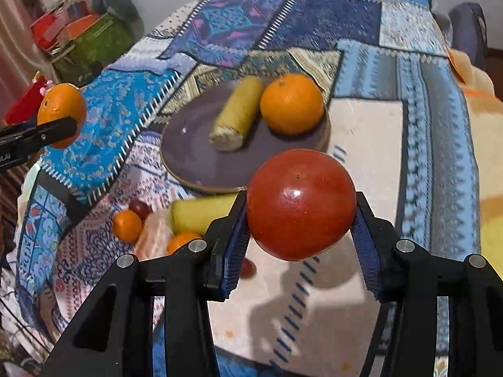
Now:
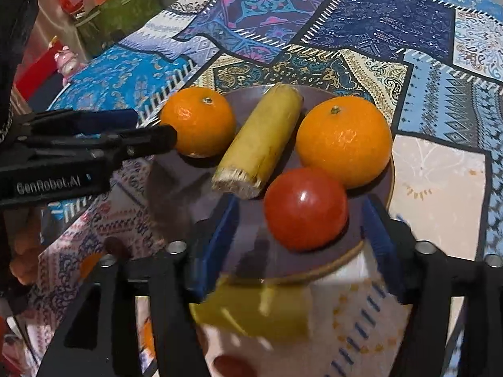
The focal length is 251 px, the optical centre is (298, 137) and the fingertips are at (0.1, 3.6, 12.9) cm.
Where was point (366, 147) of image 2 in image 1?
[302, 101]
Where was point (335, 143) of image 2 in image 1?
[283, 103]
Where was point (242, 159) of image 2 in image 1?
[229, 119]
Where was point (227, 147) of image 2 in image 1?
[216, 117]
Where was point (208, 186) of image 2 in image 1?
[207, 144]
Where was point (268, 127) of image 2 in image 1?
[242, 101]
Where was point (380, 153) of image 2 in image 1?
[315, 105]
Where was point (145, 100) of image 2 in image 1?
[145, 105]
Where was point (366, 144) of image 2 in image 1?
[302, 99]
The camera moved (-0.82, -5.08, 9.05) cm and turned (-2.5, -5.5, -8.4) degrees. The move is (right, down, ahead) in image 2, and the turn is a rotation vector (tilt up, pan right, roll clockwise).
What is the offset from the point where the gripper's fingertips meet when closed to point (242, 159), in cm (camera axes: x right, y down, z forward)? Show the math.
Match in image 1: (229, 119)
Lens distortion: small
With the camera's turn undone = (229, 119) rotated by (2.5, 5.5, 8.4) degrees = (258, 100)
Disparity in y = 100 - 159 = -59 px
Pixels from centre = 100 - 137 = -37 px
Depth = (focal length * move down - pixels from centre * move ahead) / disparity = (251 * (-5.08) - (-37) * 9.05) / (-59) = (-1275.08 - (-334.85)) / (-59) = -940.23 / (-59) = 15.9 cm
Right of the camera = (x - centre x) * depth / focal length = (242 - 298) * 15.9 / 251 = -3.5 cm
Down from the camera = (y - centre y) * depth / focal length = (159 - 137) * 15.9 / 251 = 1.4 cm
From the fingertips = (right, down, depth) - fingertips = (-3.5, 1.4, 15.9) - (0.1, 3.6, 12.9) = (-3.6, -2.2, 3.0) cm
Between the fingers? no
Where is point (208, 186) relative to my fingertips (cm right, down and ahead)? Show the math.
Match in image 1: (207, 144)
Lens distortion: small
With the camera's turn undone = (207, 144) rotated by (2.5, 5.5, 8.4) degrees = (234, 122)
Disparity in y = 122 - 186 = -64 px
Pixels from centre = 122 - 137 = -15 px
Depth = (focal length * move down - pixels from centre * move ahead) / disparity = (251 * (-5.08) - (-15) * 9.05) / (-64) = (-1275.08 - (-135.75)) / (-64) = -1139.33 / (-64) = 17.8 cm
Right of the camera ~ -6.8 cm
Down from the camera ~ 3.6 cm
From the fingertips = (right, down, depth) - fingertips = (-6.8, 3.6, 17.8) - (0.1, 3.6, 12.9) = (-6.9, 0.0, 4.9) cm
Between the fingers? no
